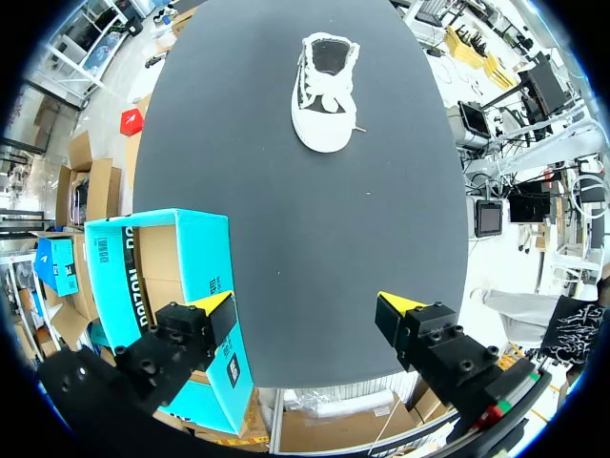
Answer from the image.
less depth (the spot at (167, 215) vs the spot at (374, 271)) ... The spot at (167, 215).
the spot at (360, 114) camera distance ... 32 centimeters.
the spot at (146, 292) range from camera ... 30 centimeters.
depth to the spot at (327, 180) ... 32 centimeters.
Euclidean the spot at (410, 220)–the spot at (327, 180) ... 16 centimeters.
